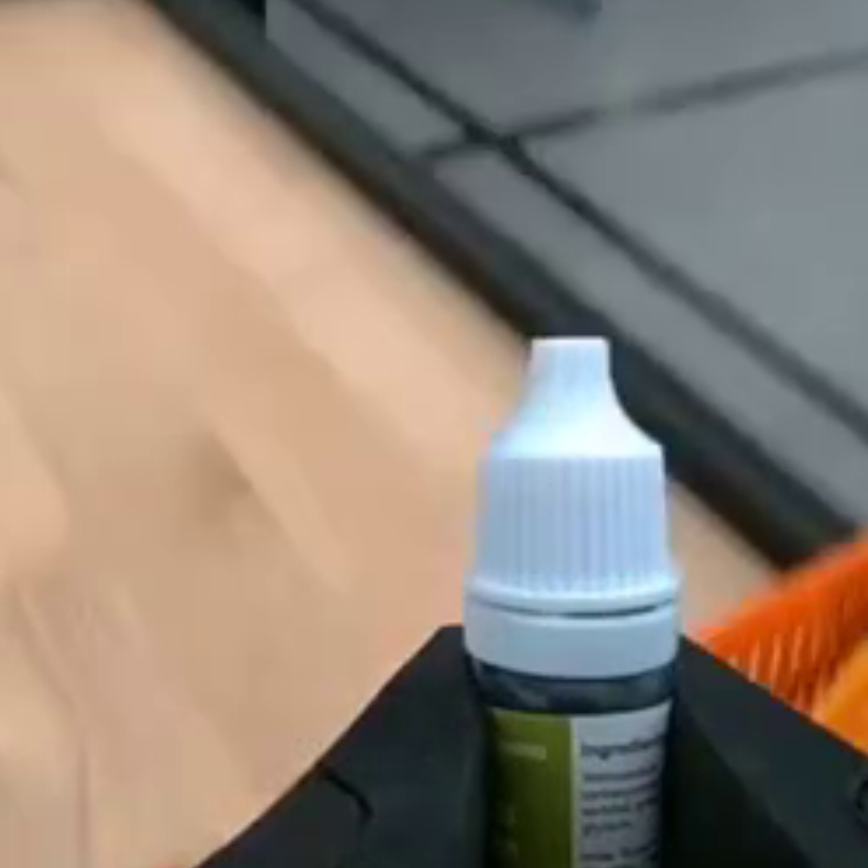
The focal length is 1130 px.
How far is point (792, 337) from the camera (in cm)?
188.9
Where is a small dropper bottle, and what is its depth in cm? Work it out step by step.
Position in the image: (568, 589)
Edges: (488, 719), (666, 719)
Span in the image = 666 − 488 = 178 px
Actual span ≈ 1.4 cm
Depth = focal length × actual span ÷ span in the image = 1130 × 1.4 ÷ 178 = 8.9 cm
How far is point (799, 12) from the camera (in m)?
2.99
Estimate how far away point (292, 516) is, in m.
0.32
